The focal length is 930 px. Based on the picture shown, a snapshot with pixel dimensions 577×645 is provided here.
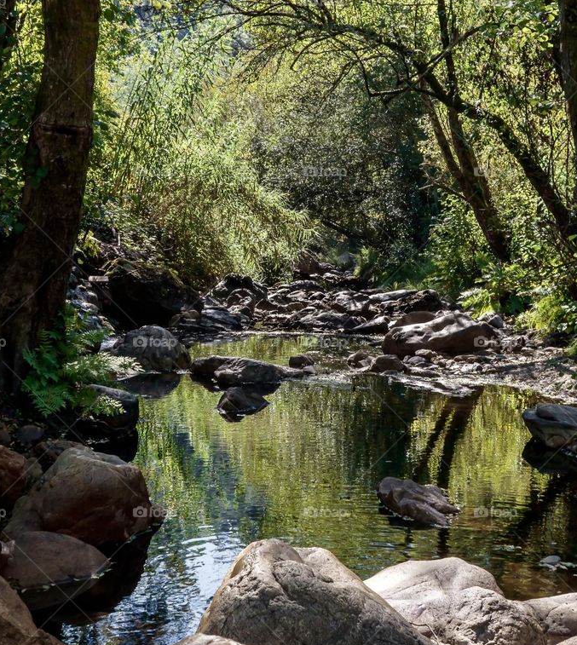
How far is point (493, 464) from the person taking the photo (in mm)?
9907

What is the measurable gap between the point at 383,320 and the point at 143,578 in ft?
47.9

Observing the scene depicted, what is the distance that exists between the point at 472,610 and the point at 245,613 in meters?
1.54

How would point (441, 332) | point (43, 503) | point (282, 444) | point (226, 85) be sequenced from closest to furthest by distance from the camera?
point (43, 503) → point (282, 444) → point (441, 332) → point (226, 85)

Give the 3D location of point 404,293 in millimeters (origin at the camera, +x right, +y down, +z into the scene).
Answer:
(2918, -724, 23396)

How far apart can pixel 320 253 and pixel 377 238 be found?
3786 mm

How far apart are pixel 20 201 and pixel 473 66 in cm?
800

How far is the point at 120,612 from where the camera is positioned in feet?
19.9

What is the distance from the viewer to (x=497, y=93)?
1403 centimetres

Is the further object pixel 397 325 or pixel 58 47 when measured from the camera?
pixel 397 325

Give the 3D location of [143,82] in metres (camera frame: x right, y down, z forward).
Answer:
(-2.78, -4.60, 18.18)

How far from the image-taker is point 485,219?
19020 mm

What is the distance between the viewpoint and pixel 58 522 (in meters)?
7.02

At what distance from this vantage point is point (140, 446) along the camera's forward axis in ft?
34.2

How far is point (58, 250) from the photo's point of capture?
9318mm

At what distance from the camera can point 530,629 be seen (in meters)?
5.09

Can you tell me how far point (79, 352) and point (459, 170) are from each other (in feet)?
38.1

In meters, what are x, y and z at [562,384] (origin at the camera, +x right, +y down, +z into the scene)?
(3.91, 0.89, 13.18)

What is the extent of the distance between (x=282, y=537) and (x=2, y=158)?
15.4 feet

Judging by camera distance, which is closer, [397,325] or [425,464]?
[425,464]

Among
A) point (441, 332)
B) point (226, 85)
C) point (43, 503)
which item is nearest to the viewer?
point (43, 503)

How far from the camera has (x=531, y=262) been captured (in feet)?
51.0

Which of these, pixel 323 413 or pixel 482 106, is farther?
pixel 482 106
